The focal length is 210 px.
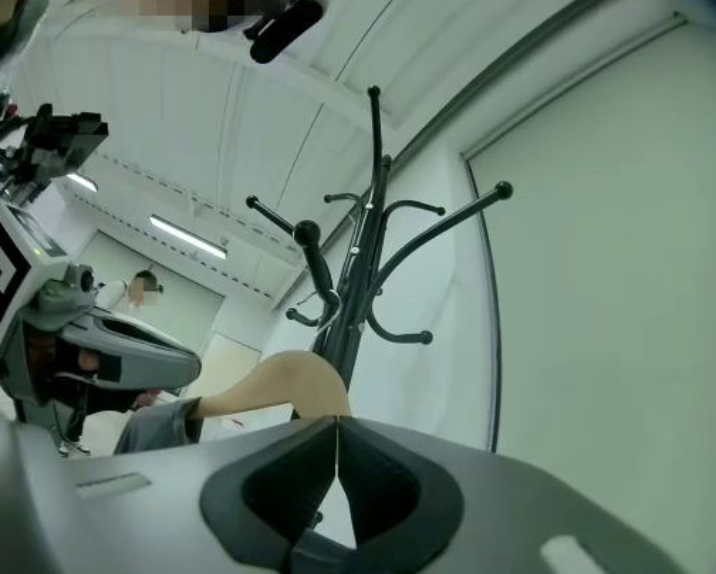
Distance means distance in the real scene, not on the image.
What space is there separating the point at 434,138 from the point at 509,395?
132.6cm

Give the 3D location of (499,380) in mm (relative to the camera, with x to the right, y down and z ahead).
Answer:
(349, 217, 443)

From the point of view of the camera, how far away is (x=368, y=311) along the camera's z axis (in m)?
0.27

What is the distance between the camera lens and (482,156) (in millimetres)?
943

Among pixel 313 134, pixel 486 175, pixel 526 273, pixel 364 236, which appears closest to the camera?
pixel 364 236

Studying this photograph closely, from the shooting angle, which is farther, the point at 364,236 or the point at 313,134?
the point at 313,134

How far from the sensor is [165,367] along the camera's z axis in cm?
11.7

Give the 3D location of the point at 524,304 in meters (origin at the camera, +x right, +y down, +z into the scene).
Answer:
(0.436, 0.035, 0.486)

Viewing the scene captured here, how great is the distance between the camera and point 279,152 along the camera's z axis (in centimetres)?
159.1

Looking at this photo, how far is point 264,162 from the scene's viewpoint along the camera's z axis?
5.551ft

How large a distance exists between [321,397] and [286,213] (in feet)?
7.51

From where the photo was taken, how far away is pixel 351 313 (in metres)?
0.26

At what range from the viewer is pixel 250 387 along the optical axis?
169mm

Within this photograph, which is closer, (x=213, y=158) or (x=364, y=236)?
(x=364, y=236)

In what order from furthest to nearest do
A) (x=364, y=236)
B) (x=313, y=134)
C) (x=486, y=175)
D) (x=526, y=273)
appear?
(x=313, y=134), (x=486, y=175), (x=526, y=273), (x=364, y=236)

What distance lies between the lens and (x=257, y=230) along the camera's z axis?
2.48 metres

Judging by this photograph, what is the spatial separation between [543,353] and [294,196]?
6.951ft

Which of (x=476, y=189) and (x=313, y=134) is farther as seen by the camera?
(x=313, y=134)

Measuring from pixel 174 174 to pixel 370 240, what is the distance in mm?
2926

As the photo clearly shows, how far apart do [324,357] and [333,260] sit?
1.73 m

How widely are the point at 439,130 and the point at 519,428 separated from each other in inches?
55.91

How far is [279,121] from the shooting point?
1.37 meters

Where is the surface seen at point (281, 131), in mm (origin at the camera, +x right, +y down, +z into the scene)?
(-560, -1208, 1438)
